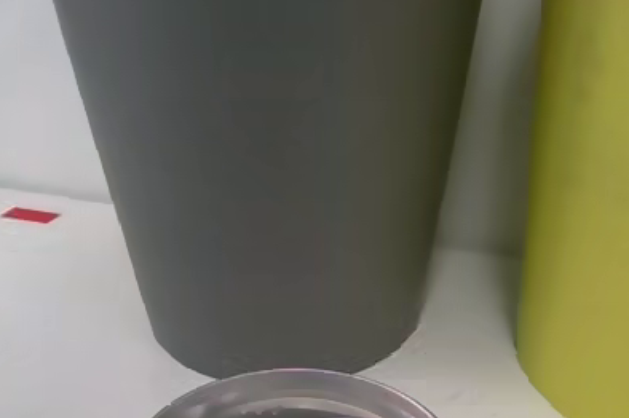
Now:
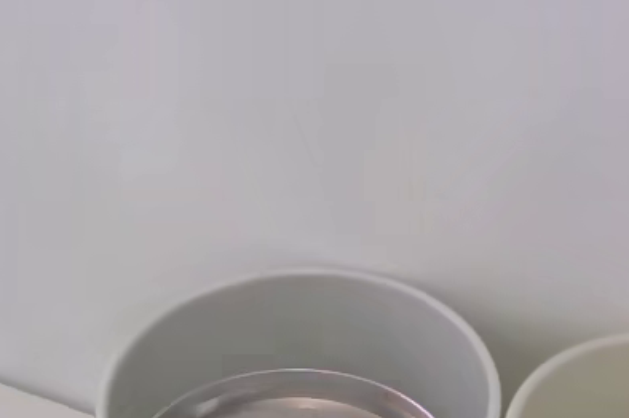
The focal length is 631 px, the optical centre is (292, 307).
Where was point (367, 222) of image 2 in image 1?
out of view
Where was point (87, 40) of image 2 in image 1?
out of view
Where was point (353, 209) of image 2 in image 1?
out of view
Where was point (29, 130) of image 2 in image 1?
out of view
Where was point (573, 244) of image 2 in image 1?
out of view
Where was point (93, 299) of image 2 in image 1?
[12, 4]
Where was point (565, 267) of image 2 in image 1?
out of view
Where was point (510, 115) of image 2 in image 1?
out of view
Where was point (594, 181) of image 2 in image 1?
out of view
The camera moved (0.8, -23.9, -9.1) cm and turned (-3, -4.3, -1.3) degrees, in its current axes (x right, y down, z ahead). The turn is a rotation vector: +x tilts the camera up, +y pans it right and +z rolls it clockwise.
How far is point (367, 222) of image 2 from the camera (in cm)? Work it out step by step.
Same point in image 1: out of view, so can't triangulate
Depth ≈ 38.9 cm
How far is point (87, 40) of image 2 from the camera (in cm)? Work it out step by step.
Same point in image 1: out of view, so can't triangulate
Depth ≈ 40.9 cm
